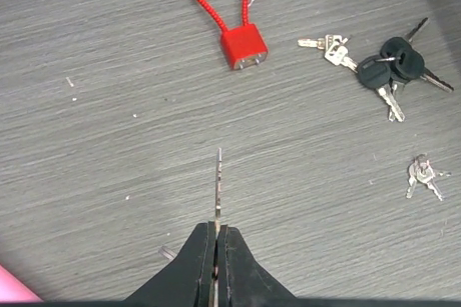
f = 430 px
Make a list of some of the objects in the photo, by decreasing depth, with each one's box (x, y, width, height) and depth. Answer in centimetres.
1. black-headed key: [356, 56, 49, 66], 38.0 cm
2. black-headed key: [380, 37, 74, 56], 37.7 cm

